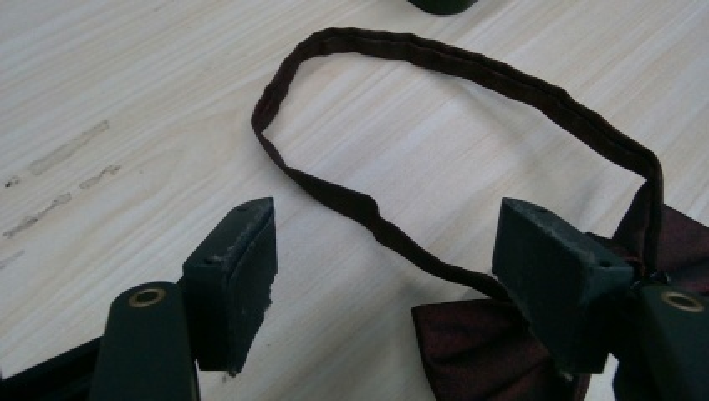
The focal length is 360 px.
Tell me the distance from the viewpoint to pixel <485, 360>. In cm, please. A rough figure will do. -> about 12 centimetres
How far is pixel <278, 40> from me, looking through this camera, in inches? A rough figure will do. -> about 8 inches
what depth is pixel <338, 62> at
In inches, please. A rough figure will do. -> about 7 inches
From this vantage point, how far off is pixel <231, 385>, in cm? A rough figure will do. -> about 13 centimetres
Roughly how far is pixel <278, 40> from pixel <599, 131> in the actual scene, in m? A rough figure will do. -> about 0.16 metres
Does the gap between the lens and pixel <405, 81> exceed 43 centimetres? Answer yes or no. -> no
